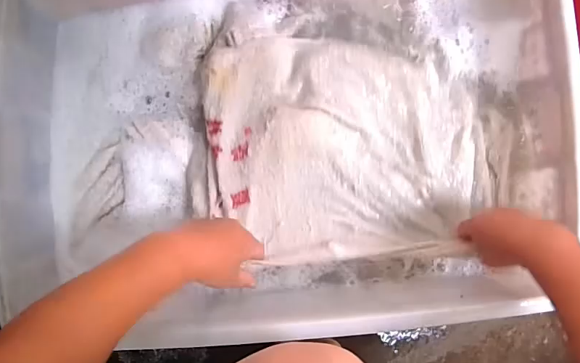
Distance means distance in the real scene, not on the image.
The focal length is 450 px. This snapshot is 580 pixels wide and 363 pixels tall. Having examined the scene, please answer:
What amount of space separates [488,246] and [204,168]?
351 mm

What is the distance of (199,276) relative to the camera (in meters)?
0.418

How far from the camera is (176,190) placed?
0.565m

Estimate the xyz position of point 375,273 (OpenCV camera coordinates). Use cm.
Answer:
(10.7, 11.6, 55.0)

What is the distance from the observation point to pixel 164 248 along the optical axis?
1.290 feet

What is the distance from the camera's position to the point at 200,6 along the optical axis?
1.829 feet

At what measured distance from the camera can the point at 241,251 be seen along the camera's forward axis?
47.1 centimetres

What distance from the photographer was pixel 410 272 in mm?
559

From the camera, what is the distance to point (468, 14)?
554 mm

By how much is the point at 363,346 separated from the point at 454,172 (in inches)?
10.85

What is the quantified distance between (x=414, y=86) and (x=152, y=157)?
0.349 metres

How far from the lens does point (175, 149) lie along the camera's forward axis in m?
0.564

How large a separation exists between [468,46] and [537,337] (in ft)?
1.512

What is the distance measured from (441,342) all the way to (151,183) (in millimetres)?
467

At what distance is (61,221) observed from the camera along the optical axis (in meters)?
0.561

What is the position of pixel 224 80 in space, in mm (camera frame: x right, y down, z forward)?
(-84, -127, 546)

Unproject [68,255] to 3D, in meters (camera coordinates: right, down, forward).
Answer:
(-0.310, 0.088, 0.556)

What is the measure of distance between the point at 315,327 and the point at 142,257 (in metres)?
0.189
